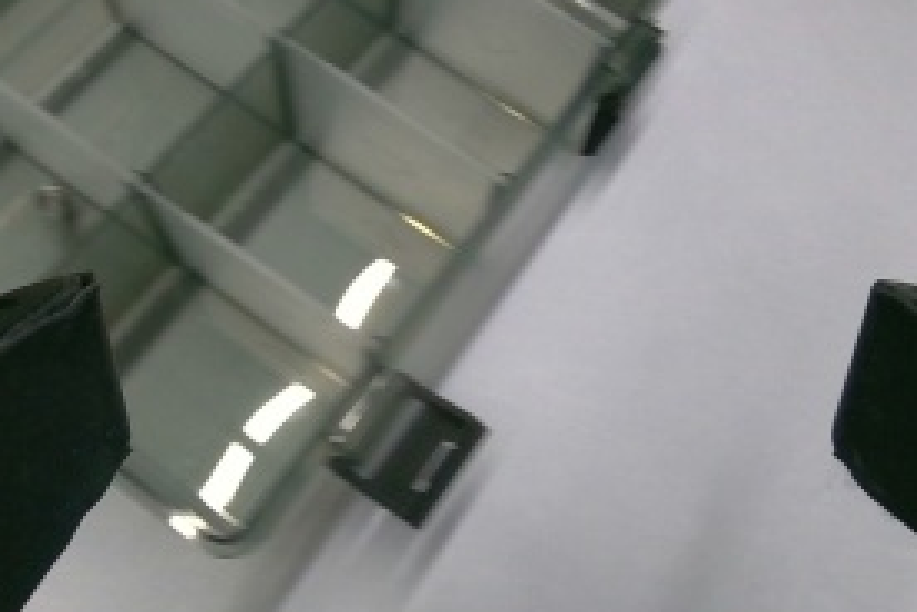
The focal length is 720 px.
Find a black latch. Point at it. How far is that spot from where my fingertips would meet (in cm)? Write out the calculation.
Where the fingertips would meet: at (470, 338), depth ≈ 10.8 cm
Black latch: at (407, 437), depth ≈ 15.7 cm
Forward = object depth - fingertip depth = 15.7 - 10.8 = 4.9 cm
Right of the fingertips ≈ -1.2 cm
Down from the fingertips ≈ 1.9 cm
Total distance = √(forward² + right² + down²) = √(4.9² + (-1.2)² + 1.9²) = 5.4 cm
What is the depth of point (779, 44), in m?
0.236
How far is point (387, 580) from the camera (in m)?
0.175
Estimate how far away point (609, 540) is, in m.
0.184
